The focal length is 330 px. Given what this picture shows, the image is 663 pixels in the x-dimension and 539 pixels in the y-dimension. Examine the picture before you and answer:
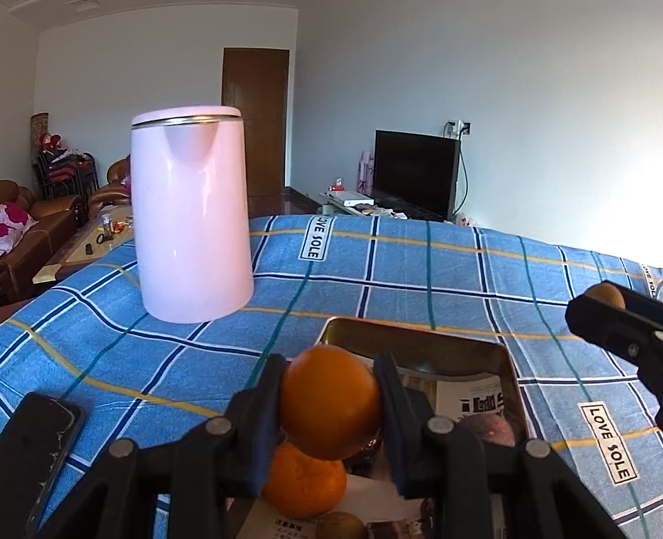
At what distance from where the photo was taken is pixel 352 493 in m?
0.161

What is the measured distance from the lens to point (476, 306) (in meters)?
0.374

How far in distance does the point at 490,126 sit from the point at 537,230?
590 mm

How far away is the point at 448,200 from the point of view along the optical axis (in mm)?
1618

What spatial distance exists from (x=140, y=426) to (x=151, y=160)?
8.86 inches

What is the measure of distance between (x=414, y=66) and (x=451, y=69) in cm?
36.9

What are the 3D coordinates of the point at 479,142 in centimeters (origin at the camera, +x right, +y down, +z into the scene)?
(79.1, -68.3, 154.5)

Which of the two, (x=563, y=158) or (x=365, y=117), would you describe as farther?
(x=365, y=117)

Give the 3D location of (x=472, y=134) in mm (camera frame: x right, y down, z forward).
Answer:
(767, -742, 1571)

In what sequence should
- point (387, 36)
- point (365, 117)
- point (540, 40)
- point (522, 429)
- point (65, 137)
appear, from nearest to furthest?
point (522, 429)
point (540, 40)
point (387, 36)
point (365, 117)
point (65, 137)

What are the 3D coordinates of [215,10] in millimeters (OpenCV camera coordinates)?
(-1469, -3346, 3057)

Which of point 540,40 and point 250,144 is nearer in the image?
point 540,40

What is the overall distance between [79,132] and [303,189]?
119.69 inches

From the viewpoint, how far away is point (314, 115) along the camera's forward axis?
346.7 centimetres

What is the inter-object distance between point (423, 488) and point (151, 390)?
9.12 inches

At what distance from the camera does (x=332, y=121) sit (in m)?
3.089

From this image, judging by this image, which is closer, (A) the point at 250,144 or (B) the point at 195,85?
(B) the point at 195,85

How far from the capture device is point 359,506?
15.2 cm

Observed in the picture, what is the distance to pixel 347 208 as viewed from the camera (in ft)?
7.042

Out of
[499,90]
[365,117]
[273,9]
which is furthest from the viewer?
[273,9]

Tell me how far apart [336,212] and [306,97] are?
82.88 inches

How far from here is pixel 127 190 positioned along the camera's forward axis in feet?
8.943

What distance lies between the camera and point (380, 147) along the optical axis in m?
2.080
